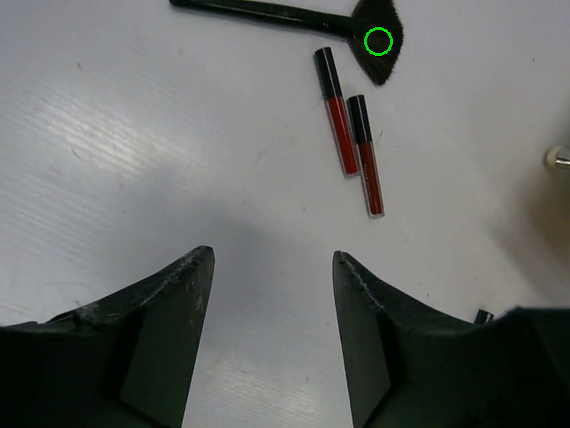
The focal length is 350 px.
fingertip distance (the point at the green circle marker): 231 millimeters
